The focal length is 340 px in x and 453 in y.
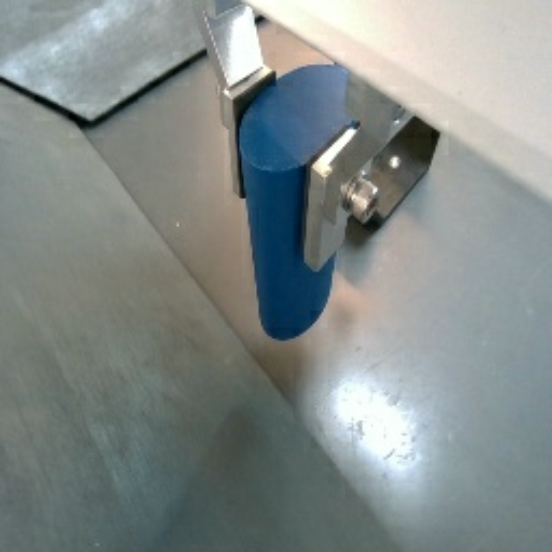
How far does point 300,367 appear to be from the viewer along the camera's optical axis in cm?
24.4

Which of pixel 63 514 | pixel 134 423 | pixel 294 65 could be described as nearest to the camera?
pixel 63 514

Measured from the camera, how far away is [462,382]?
233 millimetres

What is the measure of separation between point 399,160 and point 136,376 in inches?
10.65

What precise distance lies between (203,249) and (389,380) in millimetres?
170

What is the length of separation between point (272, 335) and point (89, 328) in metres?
0.097

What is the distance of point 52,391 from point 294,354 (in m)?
0.154

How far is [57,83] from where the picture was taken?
0.361 meters

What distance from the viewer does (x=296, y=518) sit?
16.1 centimetres

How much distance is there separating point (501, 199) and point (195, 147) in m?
0.299

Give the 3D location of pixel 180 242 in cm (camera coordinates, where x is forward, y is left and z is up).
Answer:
(30.0, 8.0, 2.2)

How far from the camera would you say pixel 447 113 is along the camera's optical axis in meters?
0.065

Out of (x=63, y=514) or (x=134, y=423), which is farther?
(x=134, y=423)

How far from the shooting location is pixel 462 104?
0.205 feet

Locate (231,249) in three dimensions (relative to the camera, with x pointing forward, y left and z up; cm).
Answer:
(29.4, 3.3, 1.8)

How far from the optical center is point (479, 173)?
0.319m

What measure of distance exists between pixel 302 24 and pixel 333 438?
0.191m

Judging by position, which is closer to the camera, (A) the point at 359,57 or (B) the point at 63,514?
(A) the point at 359,57

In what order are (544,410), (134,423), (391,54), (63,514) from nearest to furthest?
1. (391,54)
2. (63,514)
3. (134,423)
4. (544,410)

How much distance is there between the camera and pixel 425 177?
31.9cm

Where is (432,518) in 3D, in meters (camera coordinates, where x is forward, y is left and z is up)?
(0.198, -0.097, -0.108)

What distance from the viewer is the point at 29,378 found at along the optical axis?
0.454 feet

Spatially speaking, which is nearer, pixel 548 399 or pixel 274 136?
pixel 274 136
